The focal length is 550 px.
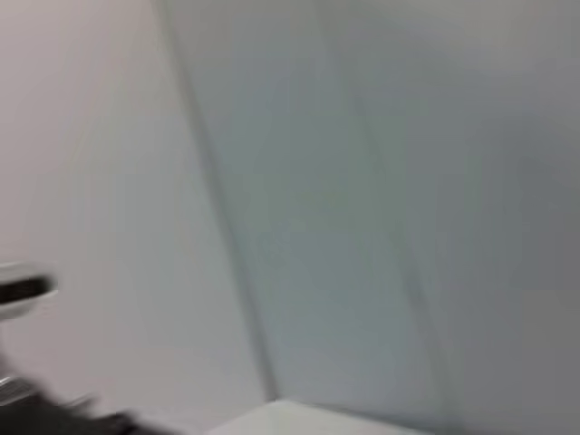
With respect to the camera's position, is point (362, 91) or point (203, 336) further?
point (203, 336)

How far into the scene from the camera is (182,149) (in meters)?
0.947

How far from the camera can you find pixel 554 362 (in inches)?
20.47

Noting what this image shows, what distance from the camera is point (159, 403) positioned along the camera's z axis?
860mm

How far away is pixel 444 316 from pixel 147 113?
59.1 centimetres

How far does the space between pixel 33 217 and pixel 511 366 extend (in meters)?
0.660

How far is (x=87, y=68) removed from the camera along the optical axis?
87.7cm

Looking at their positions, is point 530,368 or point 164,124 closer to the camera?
point 530,368

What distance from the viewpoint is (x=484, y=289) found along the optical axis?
0.562 m

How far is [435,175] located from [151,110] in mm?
544

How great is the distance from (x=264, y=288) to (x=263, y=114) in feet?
0.924

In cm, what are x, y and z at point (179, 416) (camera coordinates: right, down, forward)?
(-18.4, 31.3, 87.4)

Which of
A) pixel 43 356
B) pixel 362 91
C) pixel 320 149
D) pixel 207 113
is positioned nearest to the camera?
pixel 362 91

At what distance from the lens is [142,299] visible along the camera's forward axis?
0.869 m

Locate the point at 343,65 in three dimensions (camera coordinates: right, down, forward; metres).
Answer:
(0.054, -0.178, 0.640)

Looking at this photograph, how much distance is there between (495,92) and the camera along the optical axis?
49.8cm

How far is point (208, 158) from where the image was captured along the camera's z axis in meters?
0.920

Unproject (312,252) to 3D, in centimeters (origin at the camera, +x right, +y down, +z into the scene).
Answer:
(2.2, 4.7, 76.9)

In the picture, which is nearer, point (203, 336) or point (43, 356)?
point (43, 356)

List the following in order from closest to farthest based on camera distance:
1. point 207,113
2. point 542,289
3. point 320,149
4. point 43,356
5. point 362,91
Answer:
point 542,289
point 362,91
point 320,149
point 43,356
point 207,113

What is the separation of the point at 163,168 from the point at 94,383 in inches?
13.90

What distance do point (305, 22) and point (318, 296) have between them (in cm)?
36.9

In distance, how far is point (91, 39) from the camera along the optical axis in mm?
888
